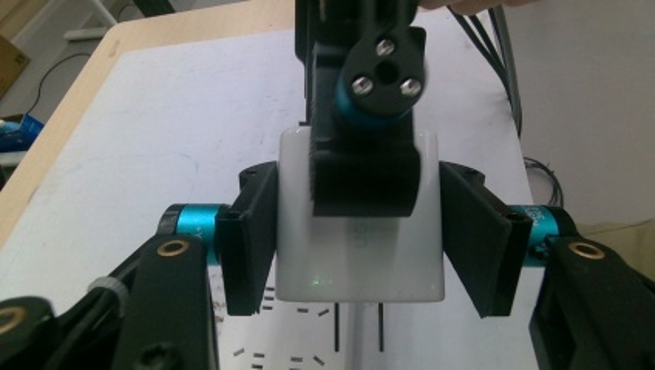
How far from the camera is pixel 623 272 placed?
0.062 meters

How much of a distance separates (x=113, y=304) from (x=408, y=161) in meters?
0.068

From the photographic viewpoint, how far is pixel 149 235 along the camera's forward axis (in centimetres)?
31.3

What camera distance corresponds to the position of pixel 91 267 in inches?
12.13

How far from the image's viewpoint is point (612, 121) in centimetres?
99.3

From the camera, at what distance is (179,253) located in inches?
2.66

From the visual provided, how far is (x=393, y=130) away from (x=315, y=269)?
0.041 m

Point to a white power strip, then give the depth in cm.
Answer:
(309, 339), 21.1 cm

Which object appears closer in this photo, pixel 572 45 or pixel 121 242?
pixel 121 242

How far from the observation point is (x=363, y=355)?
0.740 ft

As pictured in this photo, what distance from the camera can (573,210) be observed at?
0.893 metres

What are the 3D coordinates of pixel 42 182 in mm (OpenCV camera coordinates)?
(-328, -3, 382)

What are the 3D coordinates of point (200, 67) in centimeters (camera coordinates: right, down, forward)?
(-16.4, -15.2, 43.0)

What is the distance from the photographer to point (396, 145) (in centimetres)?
7.9

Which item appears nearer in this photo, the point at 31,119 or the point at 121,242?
the point at 121,242

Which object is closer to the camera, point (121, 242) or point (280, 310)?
point (280, 310)

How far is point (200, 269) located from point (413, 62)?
5.9 centimetres

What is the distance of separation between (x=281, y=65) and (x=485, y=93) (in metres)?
0.226

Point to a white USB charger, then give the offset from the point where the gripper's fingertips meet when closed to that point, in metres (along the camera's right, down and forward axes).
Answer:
(359,261), offset (-0.001, 0.013, -0.025)
